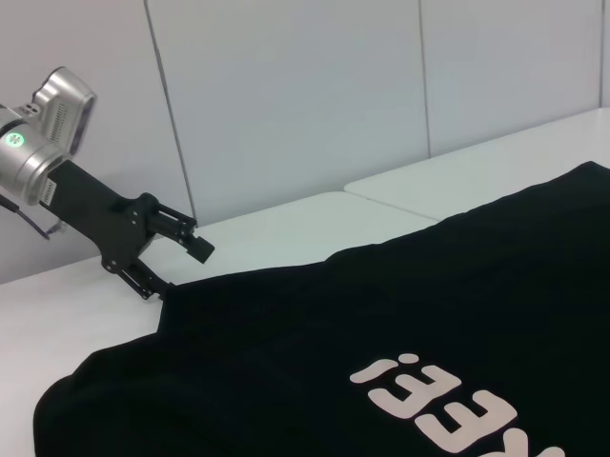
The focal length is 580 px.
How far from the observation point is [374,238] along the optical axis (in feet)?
2.062

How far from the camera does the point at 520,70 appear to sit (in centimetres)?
97.3

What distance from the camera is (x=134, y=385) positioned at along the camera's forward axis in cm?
39.9

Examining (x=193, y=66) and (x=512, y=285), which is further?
(x=193, y=66)

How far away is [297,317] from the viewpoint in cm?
46.8

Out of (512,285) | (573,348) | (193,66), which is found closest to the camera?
(573,348)

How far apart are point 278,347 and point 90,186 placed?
236 millimetres

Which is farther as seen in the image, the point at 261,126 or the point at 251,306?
the point at 261,126

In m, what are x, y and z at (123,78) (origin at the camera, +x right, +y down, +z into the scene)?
(-0.227, -0.183, 0.705)

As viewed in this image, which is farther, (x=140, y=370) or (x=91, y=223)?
(x=91, y=223)

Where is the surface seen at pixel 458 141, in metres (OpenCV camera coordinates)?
(0.244, -0.146, 0.955)

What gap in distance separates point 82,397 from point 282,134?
1.646ft

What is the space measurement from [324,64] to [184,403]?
1.861 ft

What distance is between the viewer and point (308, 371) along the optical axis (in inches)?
15.55

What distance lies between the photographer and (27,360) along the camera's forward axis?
48.5 cm

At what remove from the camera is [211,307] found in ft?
1.662

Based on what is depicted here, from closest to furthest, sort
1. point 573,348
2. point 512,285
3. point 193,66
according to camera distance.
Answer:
point 573,348 → point 512,285 → point 193,66

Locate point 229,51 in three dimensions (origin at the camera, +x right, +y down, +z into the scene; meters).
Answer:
(-0.105, -0.230, 0.751)

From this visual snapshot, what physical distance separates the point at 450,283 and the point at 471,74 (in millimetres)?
542

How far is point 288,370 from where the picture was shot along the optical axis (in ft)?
1.308

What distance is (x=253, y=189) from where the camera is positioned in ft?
2.675

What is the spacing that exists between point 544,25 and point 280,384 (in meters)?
0.839

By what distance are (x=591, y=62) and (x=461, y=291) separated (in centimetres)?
75.9
